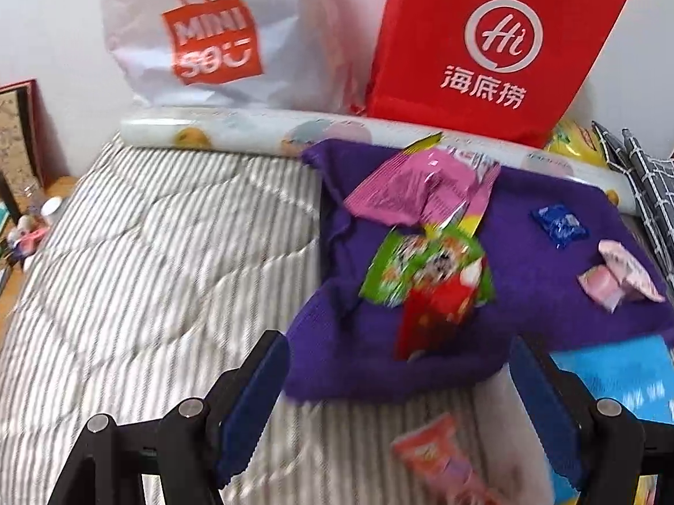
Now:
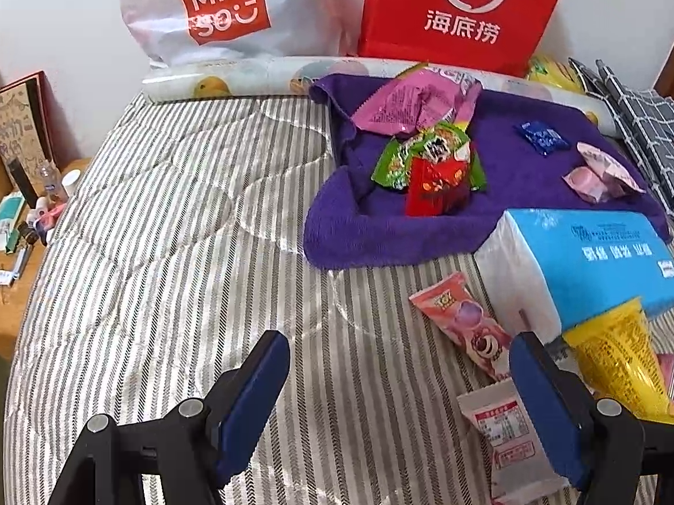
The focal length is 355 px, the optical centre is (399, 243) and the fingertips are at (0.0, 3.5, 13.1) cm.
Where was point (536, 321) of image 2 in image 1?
[528, 485]
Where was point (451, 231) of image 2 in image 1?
[446, 376]
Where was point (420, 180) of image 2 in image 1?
[416, 314]
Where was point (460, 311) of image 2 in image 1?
[446, 467]
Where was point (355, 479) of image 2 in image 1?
out of view
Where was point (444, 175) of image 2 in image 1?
[445, 308]
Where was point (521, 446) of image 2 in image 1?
out of view
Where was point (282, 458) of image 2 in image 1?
out of view
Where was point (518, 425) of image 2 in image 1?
out of view
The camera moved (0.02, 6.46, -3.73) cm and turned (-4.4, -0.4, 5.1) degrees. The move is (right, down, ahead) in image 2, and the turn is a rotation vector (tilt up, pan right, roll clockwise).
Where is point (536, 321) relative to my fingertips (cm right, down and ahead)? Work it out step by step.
In image 1: (528, 485)
Lens distortion: too large to triangulate
Estimated depth ≈ 18.9 cm
Right of the camera ≈ 7.8 cm
Down from the camera ≈ 4.5 cm
Offset = (right, down, depth) - fingertips = (7.8, 4.5, 18.9) - (0.0, 3.5, 13.1) = (7.8, 1.0, 5.8) cm
If I closed now, would that point be between the fingertips? no
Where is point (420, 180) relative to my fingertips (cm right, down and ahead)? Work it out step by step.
In image 1: (416, 314)
Lens distortion: small
Corrected for the turn = (416, 314) rotated by (4.4, 0.4, -5.1) degrees = (423, 284)
Parallax in y = 284 - 180 = 104 px
Pixels from centre = 284 - 243 = 41 px
Depth = (focal length · move down - pixels from centre · move ahead) / parallax = (355 · 6.46 - 41 · (-3.73)) / 104 = (2293.3 - (-152.93)) / 104 = 2446.23 / 104 = 23.5 cm
Right of the camera = (x - centre x) · depth / focal length = (420 - 399) · 23.5 / 355 = 1.4 cm
Down from the camera = (y - centre y) · depth / focal length = (180 - 243) · 23.5 / 355 = -4.2 cm
Offset = (right, down, depth) - fingertips = (1.4, -4.2, 23.5) - (0.0, 3.5, 13.1) = (1.4, -7.7, 10.4) cm
If I closed now, would that point be between the fingertips? no
